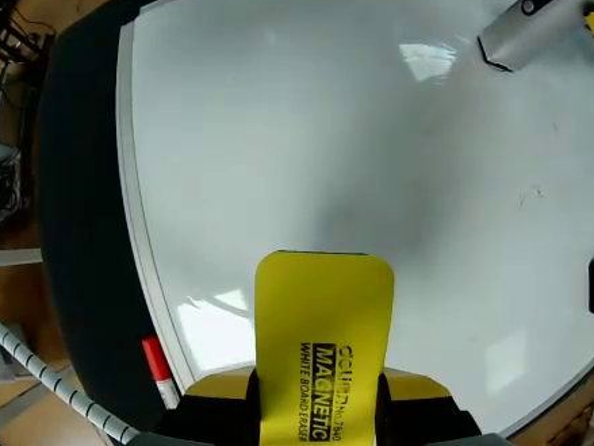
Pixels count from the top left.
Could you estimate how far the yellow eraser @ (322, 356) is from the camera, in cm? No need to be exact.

9

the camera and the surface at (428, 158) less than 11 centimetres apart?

no

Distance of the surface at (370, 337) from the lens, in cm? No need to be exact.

9

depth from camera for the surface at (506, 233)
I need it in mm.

209

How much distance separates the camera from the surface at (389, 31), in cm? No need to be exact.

22

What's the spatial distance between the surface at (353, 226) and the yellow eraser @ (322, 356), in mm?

132

